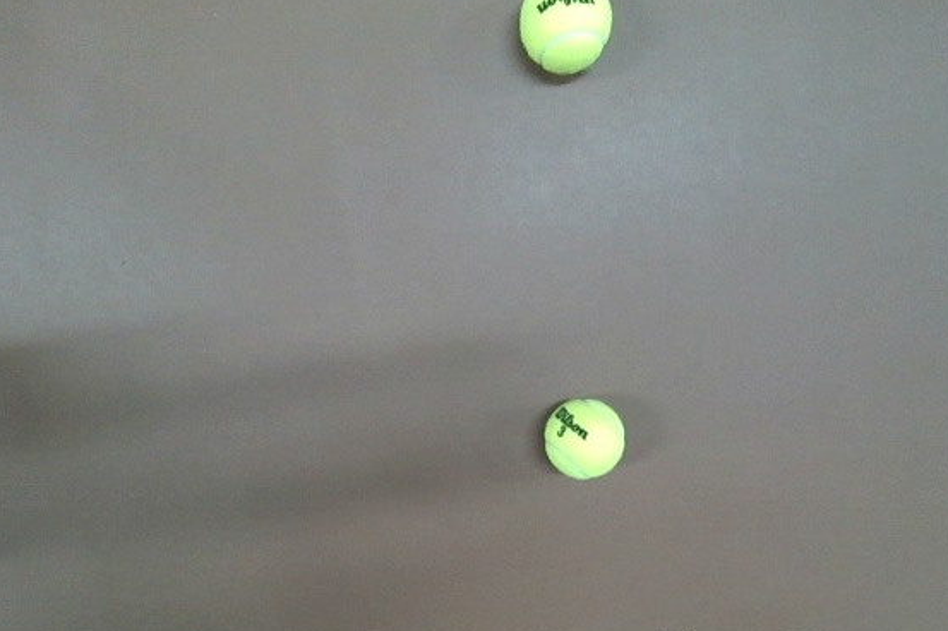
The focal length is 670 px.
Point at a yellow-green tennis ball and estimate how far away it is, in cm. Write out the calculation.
Location: (563, 28)
Endpoints: (522, 35), (609, 35)
Span in the image = 609 - 522 = 87 px
Real span ≈ 6.4 cm
Distance from the camera = focal length × real span / span in the image = 670 × 6.4 / 87 = 49.3 cm
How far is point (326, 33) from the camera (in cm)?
52.0
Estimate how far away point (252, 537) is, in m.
0.626
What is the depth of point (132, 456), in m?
0.605
